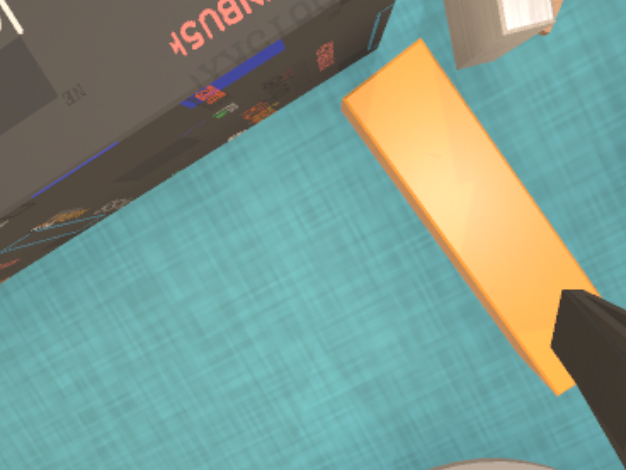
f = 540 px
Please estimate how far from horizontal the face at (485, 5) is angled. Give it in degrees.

~90 degrees

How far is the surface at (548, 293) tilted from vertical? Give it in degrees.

~90 degrees

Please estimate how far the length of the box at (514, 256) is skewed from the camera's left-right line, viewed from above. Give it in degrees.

~53 degrees

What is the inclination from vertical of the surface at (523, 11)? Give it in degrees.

~90 degrees

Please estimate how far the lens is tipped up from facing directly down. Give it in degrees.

~8 degrees

